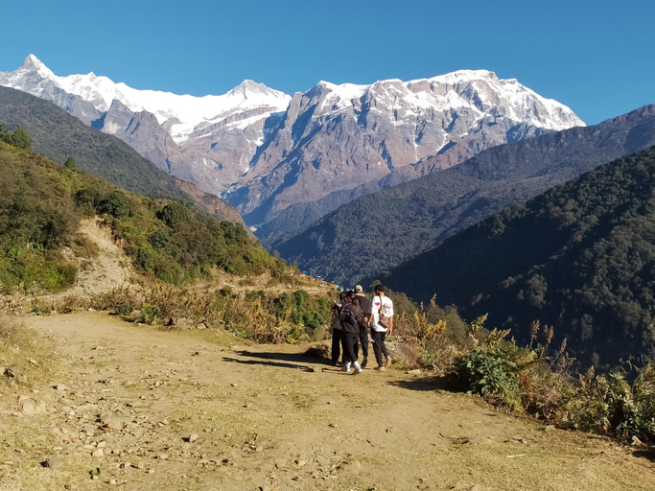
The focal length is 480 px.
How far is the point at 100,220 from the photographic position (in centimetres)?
3444

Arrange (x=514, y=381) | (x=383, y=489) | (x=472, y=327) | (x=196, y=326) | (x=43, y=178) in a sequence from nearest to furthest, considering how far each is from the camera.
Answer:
(x=383, y=489) < (x=514, y=381) < (x=472, y=327) < (x=196, y=326) < (x=43, y=178)

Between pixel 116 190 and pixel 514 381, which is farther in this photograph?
pixel 116 190

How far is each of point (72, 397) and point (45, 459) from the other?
7.46 feet

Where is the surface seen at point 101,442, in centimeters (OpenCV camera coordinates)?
(-236, 205, 496)

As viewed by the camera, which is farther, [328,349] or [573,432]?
[328,349]

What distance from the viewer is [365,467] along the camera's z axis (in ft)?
16.4

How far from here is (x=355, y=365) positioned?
9236 mm

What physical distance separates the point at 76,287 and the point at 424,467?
2721 cm

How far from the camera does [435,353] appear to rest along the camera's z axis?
1047 cm

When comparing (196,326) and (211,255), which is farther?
(211,255)

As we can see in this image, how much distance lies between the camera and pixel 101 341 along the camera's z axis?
10.7 metres

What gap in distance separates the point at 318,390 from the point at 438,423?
2162mm

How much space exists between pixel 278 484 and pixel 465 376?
465 centimetres

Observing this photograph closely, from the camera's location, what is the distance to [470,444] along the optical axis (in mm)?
5790

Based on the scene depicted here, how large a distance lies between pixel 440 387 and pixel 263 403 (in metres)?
3.23

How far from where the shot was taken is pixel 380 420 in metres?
6.46

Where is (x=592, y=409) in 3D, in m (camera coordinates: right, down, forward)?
(3.46, 2.16, 6.42)

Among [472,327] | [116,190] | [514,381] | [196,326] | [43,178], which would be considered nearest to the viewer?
[514,381]

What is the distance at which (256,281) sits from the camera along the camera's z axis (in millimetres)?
45770

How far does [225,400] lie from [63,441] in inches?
101

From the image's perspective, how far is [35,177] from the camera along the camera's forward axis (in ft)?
96.6

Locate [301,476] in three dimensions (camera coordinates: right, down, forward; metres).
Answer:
(-0.25, 2.26, 4.72)
